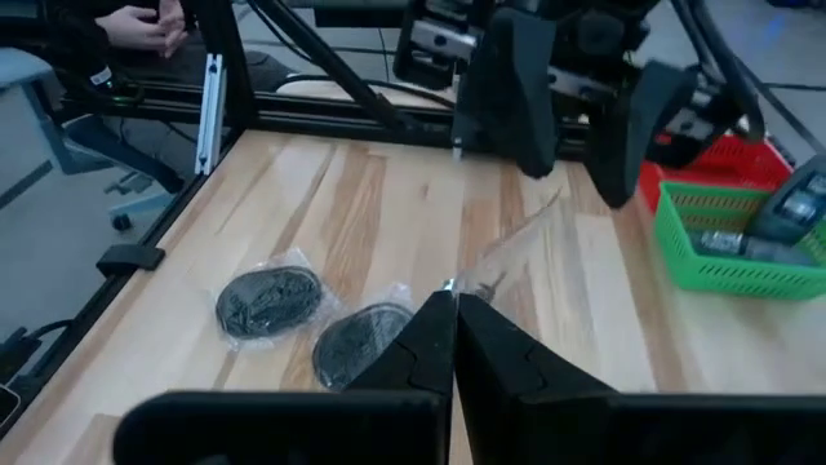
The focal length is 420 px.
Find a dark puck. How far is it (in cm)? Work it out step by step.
Pixel: (271, 297)
Edge pixels: (215, 311), (321, 294)
Size in the image = √((321 - 215)² + (311 - 294)²) = 107 px
Actual size ≈ 9.6 cm
Distance from the camera = focal length × actual size / size in the image = 420 × 9.6 / 107 = 37.7 cm
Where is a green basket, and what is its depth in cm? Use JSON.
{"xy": [698, 207], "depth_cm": 45.8}
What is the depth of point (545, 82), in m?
0.184
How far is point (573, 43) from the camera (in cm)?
21.2
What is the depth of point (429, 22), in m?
0.209
